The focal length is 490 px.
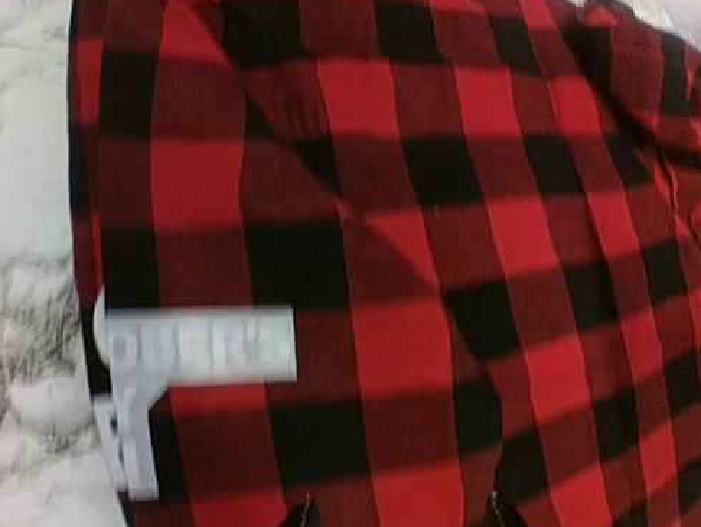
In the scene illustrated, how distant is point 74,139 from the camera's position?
0.177 meters

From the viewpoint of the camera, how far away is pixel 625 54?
0.859 ft

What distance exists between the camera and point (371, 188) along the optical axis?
22.4cm

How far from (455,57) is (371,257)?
5.16 inches

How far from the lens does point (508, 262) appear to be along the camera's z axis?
24.4 cm

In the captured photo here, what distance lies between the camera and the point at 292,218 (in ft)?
0.657

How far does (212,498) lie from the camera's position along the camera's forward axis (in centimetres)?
17.4

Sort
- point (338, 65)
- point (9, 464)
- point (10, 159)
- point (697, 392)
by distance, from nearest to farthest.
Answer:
point (9, 464), point (10, 159), point (338, 65), point (697, 392)

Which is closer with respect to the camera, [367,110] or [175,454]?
[175,454]

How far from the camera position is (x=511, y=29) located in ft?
0.882

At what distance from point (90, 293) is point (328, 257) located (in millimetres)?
99

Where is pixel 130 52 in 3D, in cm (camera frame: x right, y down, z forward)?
(-9.6, -9.0, 18.3)

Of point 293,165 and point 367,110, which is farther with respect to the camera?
point 367,110

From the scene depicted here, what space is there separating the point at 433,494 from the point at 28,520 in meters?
0.180

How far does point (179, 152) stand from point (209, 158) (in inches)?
0.52

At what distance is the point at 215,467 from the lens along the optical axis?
6.96 inches

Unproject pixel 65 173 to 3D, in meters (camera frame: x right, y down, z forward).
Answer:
(-0.126, -0.039, 0.188)

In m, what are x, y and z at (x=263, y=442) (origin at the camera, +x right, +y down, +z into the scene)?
(-0.036, 0.071, 0.185)

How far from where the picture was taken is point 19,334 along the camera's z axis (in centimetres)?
17.2

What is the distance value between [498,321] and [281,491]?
0.133 metres

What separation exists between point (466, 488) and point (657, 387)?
160 mm

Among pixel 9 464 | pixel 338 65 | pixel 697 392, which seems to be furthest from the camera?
pixel 697 392

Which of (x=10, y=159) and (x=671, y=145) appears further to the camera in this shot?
(x=671, y=145)
